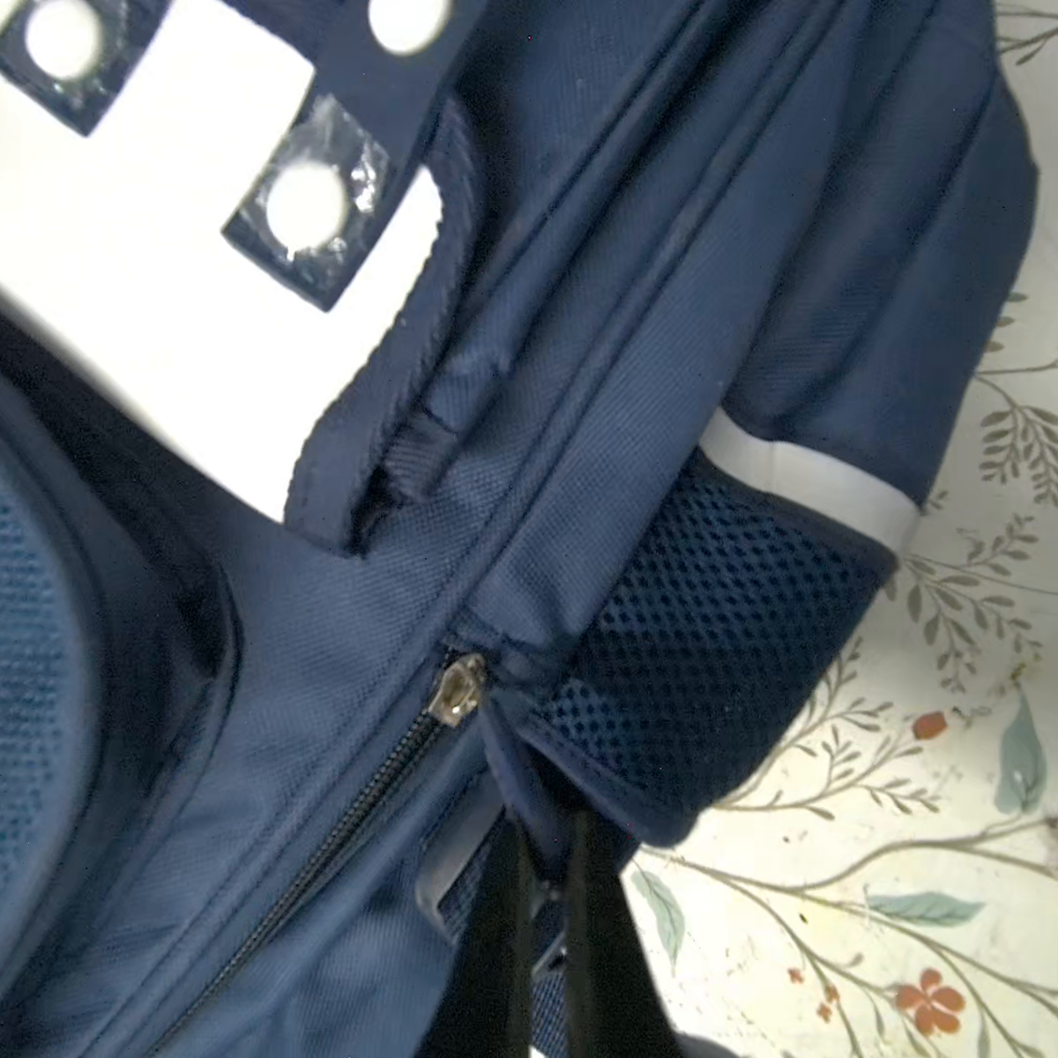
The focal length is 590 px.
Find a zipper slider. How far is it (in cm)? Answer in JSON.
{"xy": [458, 689], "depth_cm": 11.1}
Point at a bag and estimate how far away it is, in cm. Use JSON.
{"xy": [353, 391], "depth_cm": 9.7}
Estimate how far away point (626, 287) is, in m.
0.10
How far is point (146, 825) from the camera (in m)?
0.11
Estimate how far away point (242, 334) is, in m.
0.10
